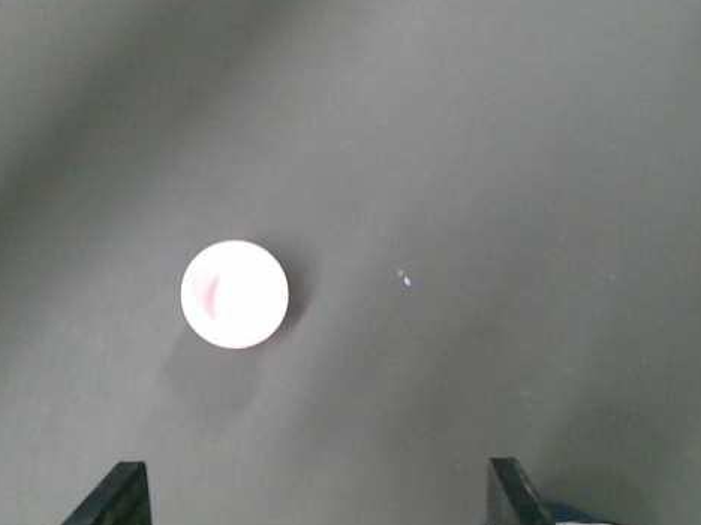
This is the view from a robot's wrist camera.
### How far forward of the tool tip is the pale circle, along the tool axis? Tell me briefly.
Around 32.5 cm to go.

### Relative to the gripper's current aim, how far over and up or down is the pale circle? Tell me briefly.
Jog 9.3 cm to the left and 2.1 cm up.

